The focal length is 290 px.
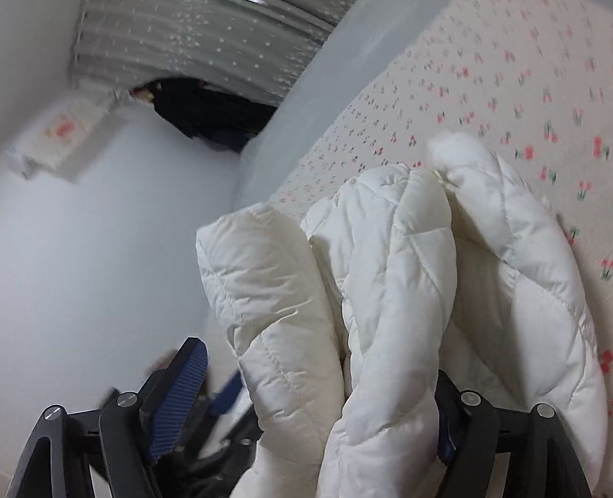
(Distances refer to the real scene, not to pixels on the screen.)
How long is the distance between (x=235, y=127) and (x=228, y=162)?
29.0 centimetres

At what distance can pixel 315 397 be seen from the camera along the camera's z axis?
0.288 ft

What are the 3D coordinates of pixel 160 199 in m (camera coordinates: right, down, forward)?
(-0.916, -0.320, 1.632)

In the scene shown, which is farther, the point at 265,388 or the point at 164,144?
the point at 164,144

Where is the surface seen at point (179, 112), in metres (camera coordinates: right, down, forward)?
(-0.876, -0.969, 1.714)

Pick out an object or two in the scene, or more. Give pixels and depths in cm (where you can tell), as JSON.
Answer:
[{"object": "sheet", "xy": [529, 100]}, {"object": "jacket", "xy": [389, 310], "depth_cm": 8.0}]

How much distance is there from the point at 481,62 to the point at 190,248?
1.680m

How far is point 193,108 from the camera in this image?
1.722 meters

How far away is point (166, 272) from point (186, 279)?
0.123 meters

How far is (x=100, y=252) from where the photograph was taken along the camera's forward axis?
1.296m

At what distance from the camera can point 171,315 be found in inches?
55.25

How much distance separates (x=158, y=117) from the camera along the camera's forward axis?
187.6 centimetres

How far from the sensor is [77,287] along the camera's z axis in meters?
1.153

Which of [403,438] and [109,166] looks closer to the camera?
[403,438]

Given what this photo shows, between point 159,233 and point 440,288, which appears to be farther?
point 159,233

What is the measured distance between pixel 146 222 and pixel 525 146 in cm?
176.8

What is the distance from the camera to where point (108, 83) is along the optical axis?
64.77 inches

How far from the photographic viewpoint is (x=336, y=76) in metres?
0.586
